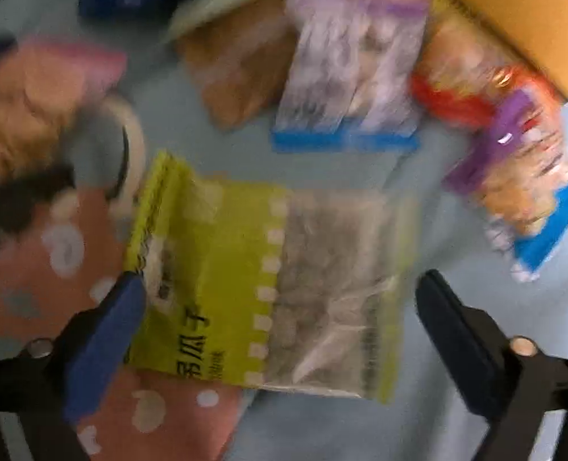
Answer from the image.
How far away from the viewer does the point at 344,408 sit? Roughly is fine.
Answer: 12 cm.
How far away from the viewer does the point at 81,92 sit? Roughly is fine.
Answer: 11 cm.
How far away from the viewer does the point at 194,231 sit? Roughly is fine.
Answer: 12 cm.
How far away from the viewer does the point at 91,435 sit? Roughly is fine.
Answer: 10 cm.
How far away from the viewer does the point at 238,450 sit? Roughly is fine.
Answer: 11 cm.
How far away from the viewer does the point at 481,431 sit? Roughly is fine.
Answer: 13 cm.
